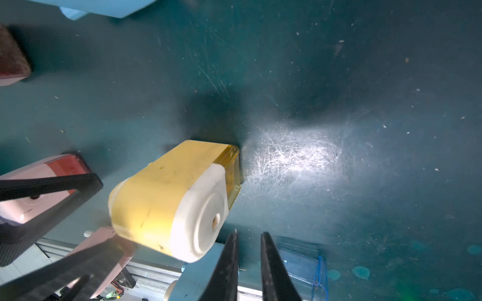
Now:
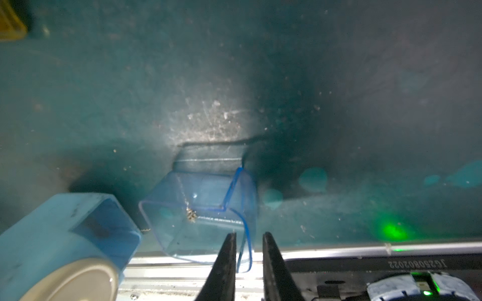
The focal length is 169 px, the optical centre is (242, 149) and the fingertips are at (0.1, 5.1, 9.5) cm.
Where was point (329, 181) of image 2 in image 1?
[370, 275]
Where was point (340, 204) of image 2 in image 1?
[376, 289]
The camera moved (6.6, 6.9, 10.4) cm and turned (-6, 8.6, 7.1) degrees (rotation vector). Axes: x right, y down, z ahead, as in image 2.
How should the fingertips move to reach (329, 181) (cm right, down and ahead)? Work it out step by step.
Same point in image 1: (370, 275)
Lens distortion: small, but non-square pixels can throw off triangulation
Estimated depth ≈ 9.8 cm
Right of the camera = (x - centre x) * depth / focal length = (329 - 242) * 9.8 / 169 = 5.0 cm
Down from the camera = (y - centre y) * depth / focal length = (181 - 149) * 9.8 / 169 = 1.9 cm
From the fingertips = (right, down, depth) - fingertips = (5.0, 1.9, 9.8) - (0.1, 5.1, 9.5) = (4.9, -3.2, 0.3) cm
Between the fingers? no
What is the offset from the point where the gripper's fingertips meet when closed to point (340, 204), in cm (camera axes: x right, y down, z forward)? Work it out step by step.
Same point in image 1: (376, 289)
Lens distortion: small, but non-square pixels can throw off triangulation
Estimated depth ≈ 10.5 cm
Right of the camera ≈ 6.1 cm
Down from the camera ≈ 3.2 cm
From the fingertips = (right, down, depth) - fingertips = (6.1, 3.2, 10.5) - (0.1, 5.1, 9.5) = (6.0, -1.9, 1.0) cm
Between the fingers? no
